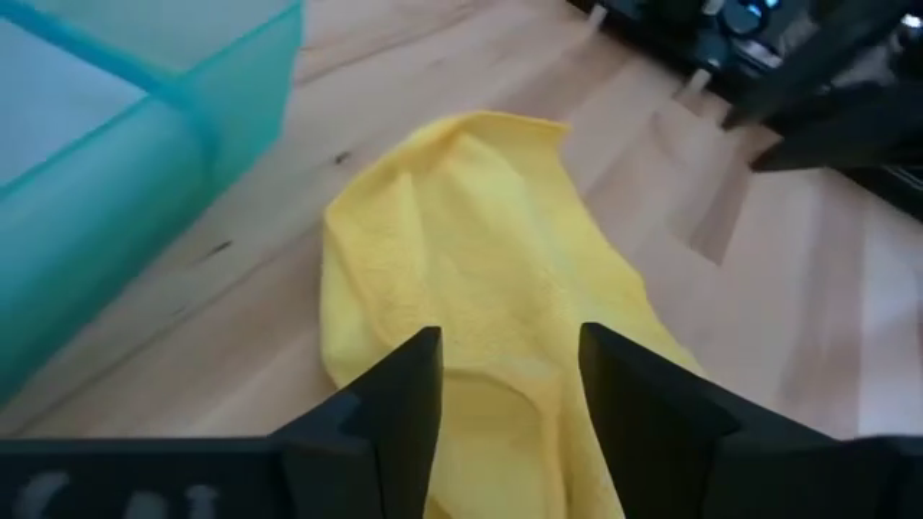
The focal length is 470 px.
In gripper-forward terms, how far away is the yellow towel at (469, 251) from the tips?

Roughly 11.1 centimeters.

